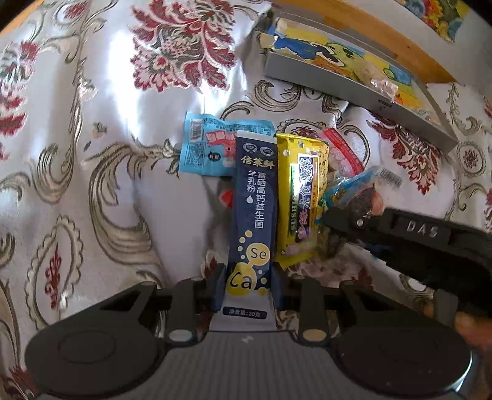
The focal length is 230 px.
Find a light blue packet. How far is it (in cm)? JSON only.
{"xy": [209, 145], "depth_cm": 19.4}
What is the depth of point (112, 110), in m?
0.142
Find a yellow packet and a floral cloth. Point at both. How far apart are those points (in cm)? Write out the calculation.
Yellow packet: at (303, 157), depth: about 17.6 cm
Floral cloth: at (101, 81), depth: about 13.5 cm
Gap in the image plane: about 17.7 cm
Depth gap = 17.6 - 13.5 = 4.1 cm
Total distance = sqrt(gap in the image plane^2 + depth gap^2) = sqrt(17.7^2 + 4.1^2) = 18.2 cm
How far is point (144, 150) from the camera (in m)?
0.172
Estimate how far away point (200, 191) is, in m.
0.189
